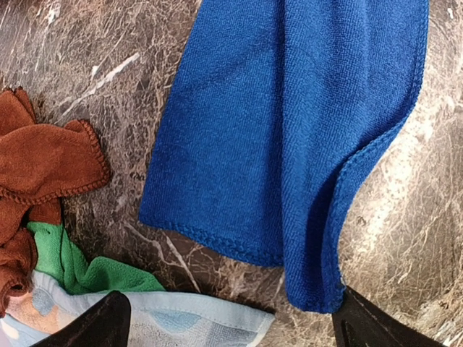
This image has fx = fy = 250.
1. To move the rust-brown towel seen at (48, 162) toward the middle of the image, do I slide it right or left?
right
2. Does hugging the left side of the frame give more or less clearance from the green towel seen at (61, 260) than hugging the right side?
less
